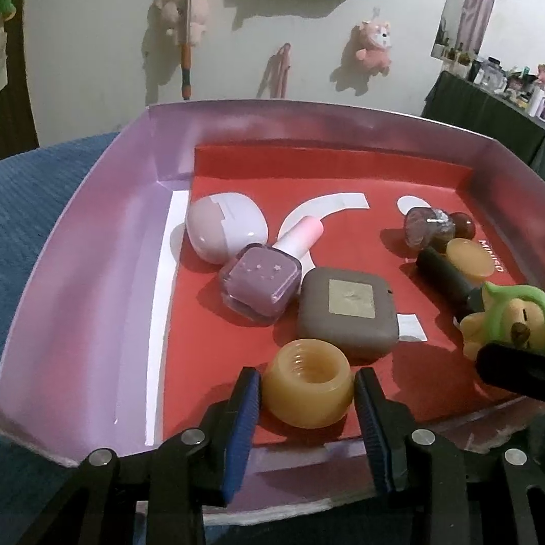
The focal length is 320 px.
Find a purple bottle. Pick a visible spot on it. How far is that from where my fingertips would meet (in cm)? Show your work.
Where the fingertips would meet: at (305, 381), depth ≈ 13.1 cm
Purple bottle: at (261, 280), depth ≈ 13.9 cm
Forward = object depth - fingertip depth = 13.9 - 13.1 = 0.8 cm
Right of the fingertips ≈ -1.9 cm
Down from the fingertips ≈ -4.3 cm
Straight-line distance = sqrt(forward^2 + right^2 + down^2) = sqrt(0.8^2 + (-1.9)^2 + (-4.3)^2) = 4.8 cm
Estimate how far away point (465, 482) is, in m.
0.056
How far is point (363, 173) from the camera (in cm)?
23.0
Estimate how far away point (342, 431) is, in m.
0.116
